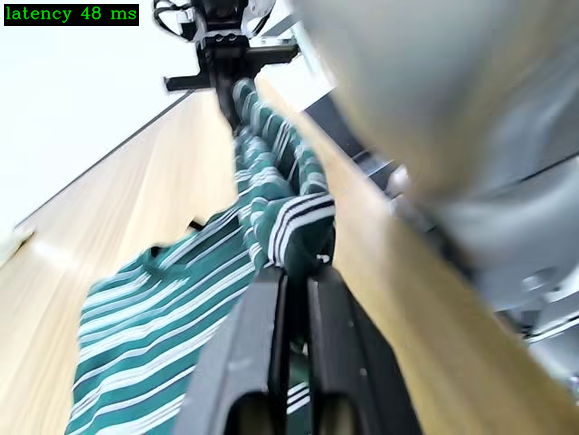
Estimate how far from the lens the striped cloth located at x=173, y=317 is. 9.0in
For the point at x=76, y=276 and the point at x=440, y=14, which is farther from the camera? the point at x=76, y=276
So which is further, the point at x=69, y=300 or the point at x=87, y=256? the point at x=87, y=256
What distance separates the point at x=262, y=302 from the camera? 2.7in
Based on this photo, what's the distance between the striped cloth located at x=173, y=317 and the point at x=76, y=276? 11.0in
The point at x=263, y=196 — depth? 4.3in
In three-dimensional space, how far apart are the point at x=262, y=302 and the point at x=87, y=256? 18.6in
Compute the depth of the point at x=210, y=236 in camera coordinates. 10.9in
